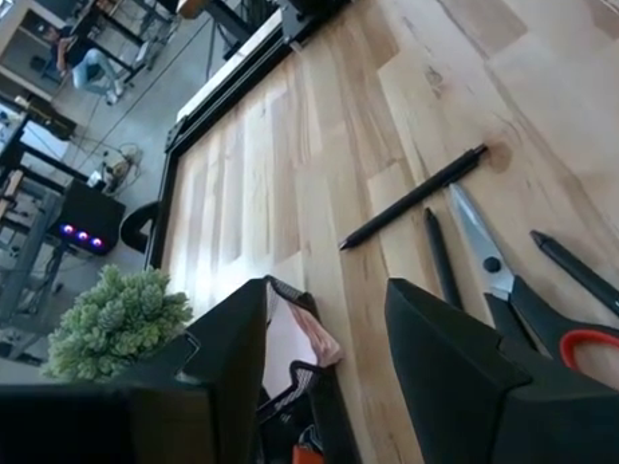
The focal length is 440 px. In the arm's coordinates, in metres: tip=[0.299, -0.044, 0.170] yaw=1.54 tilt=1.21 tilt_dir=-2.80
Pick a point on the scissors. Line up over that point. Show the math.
Scissors: pixel (521, 303)
Spot straight below the gripper: (582, 443)
Gap right in the picture ≈ -0.002 m
Gap up in the picture ≈ 0.077 m
Picture right, in the arm's axes = (cos(yaw), sin(yaw)) = (cos(1.54), sin(1.54)) = (0.031, 1.000)
Picture up, in the arm's axes = (-sin(yaw), cos(yaw)) = (-1.000, 0.031)
Move = gap right · picture right + gap up · picture up = -0.002 · (0.031, 1.000) + 0.077 · (-1.000, 0.031) = (-0.077, 0.000) m
Target = tip + move = (0.299, -0.044) + (-0.077, 0.000) = (0.222, -0.044) m
Distance to move = √((-0.077)² + 0.000²) = 0.077 m
Already lined up (within 0.02 m)? 0.077 ≥ 0.02, so no
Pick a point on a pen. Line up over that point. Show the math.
Pen: pixel (413, 200)
Spot straight below the gripper: (582, 443)
Gap right in the picture ≈ -0.052 m
Gap up in the picture ≈ 0.193 m
Picture right, in the arm's axes = (cos(yaw), sin(yaw)) = (cos(1.54), sin(1.54)) = (0.031, 1.000)
Picture up, in the arm's axes = (-sin(yaw), cos(yaw)) = (-1.000, 0.031)
Move = gap right · picture right + gap up · picture up = -0.052 · (0.031, 1.000) + 0.193 · (-1.000, 0.031) = (-0.195, -0.046) m
Target = tip + move = (0.299, -0.044) + (-0.195, -0.046) = (0.104, -0.090) m
Distance to move = √((-0.195)² + (-0.046)²) = 0.200 m
Already lined up (within 0.02 m)? 0.200 ≥ 0.02, so no
